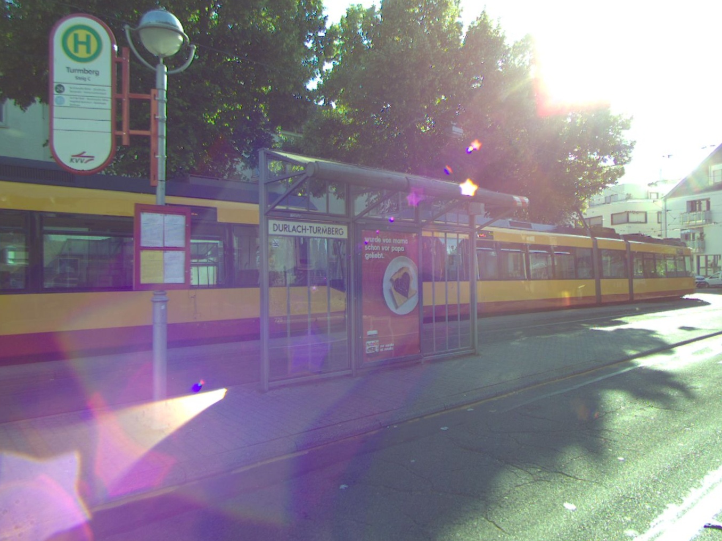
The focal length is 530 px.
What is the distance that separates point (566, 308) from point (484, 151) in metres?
8.66

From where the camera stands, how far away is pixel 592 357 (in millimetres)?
8664

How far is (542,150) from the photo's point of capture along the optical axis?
1028 inches

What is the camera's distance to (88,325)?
8.90m

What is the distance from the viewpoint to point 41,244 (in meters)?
8.46

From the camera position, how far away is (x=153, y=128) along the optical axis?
4713 mm

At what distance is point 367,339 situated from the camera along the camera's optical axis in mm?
7121

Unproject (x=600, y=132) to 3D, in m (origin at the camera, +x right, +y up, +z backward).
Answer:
(11.82, 6.58, -26.65)

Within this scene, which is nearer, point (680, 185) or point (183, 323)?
point (183, 323)

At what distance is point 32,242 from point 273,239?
4800mm

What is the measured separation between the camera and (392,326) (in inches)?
293

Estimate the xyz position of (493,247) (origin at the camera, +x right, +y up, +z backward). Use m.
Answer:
(4.25, 0.74, -17.27)

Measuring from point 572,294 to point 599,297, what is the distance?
2365mm

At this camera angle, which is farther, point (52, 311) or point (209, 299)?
point (209, 299)

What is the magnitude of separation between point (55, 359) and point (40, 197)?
102 inches

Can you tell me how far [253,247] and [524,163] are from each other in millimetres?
17108

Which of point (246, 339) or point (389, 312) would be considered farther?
point (246, 339)

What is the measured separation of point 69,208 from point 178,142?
20.3ft

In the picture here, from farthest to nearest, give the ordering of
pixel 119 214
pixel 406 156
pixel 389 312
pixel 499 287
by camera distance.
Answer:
pixel 406 156, pixel 499 287, pixel 119 214, pixel 389 312

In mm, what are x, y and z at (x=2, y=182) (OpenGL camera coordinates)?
(-5703, 1348, -8113)

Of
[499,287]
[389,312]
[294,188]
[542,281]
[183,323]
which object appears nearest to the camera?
[294,188]

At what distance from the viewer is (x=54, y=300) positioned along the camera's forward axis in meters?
8.53

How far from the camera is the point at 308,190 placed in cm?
655
